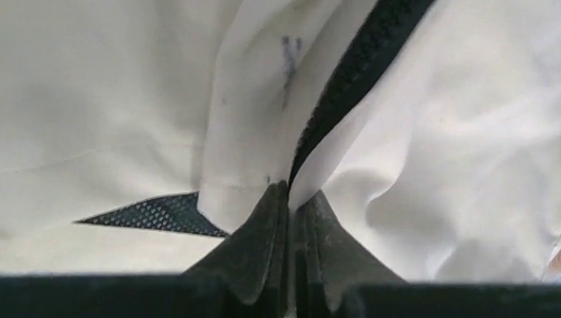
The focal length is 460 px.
Prompt: How far are the spot at (383, 25) and the surface at (508, 60) from each other? (Unit: inches) Roughly is fine. Answer in JSON.
Response: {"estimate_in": 3}

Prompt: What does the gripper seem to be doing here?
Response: It seems to be pinching and handling a piece of white fabric-like material with black trim.

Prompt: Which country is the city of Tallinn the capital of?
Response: Tallinn is the capital of Estonia.

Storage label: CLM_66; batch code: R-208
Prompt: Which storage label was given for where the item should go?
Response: The storage label is CLM_66.

Prompt: What's the depth to the spot at (383, 25)? (Unit: inches) Roughly is fine. Answer in JSON.
Response: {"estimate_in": 6}

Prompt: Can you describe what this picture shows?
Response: A close-up of dark gripper fingers meeting at folded white material, with a black textured strip and a small black mesh-like patch.

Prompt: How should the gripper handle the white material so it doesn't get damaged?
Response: Hold it gently but firmly and move slowly, so that it doesn't snag or tear.

